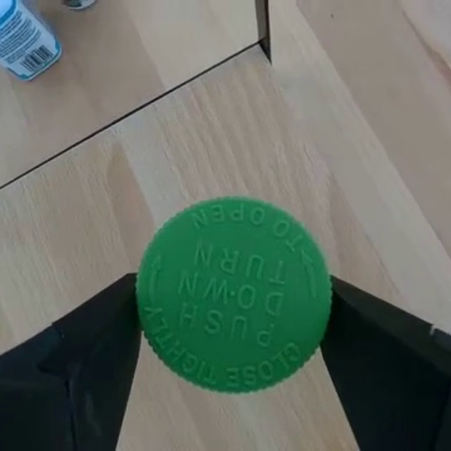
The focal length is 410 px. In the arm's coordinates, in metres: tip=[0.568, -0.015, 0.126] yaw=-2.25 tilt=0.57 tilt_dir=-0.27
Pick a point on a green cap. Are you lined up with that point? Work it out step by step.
Green cap: pixel (234, 287)
Where the gripper would land: (234, 293)
Offset right in the image ~ 0.003 m
Offset up in the image ~ 0.001 m
Image right, in the arm's axes = (cos(yaw), sin(yaw)) = (cos(-2.25), sin(-2.25)) = (-0.628, -0.778)
Image up, in the arm's axes = (-sin(yaw), cos(yaw)) = (0.778, -0.628)
Move = offset right * image right + offset up * image up = 0.003 * (-0.628, -0.778) + 0.001 * (0.778, -0.628) = (-0.001, -0.003) m
New position = tip + move = (0.568, -0.015) + (-0.001, -0.003) = (0.567, -0.018) m
Distance to move = sqrt((-0.001)**2 + (-0.003)**2) = 0.003 m
Lined up (within 0.02 m)? 0.003 < 0.02, so yes
